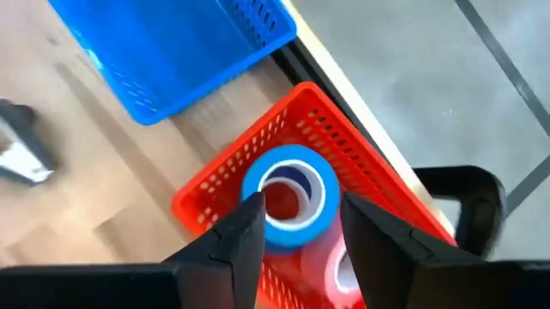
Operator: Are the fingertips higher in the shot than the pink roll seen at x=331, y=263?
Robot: yep
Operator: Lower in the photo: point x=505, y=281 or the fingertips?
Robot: point x=505, y=281
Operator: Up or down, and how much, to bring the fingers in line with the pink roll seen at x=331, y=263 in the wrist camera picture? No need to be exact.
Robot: 7 cm down
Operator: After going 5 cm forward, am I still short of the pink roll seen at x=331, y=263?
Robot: nope
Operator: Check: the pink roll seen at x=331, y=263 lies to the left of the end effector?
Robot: nope
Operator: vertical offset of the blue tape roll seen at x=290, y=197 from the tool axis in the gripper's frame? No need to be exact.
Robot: 5 cm down
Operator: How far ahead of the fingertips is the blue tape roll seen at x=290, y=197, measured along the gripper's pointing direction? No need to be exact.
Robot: 8 cm
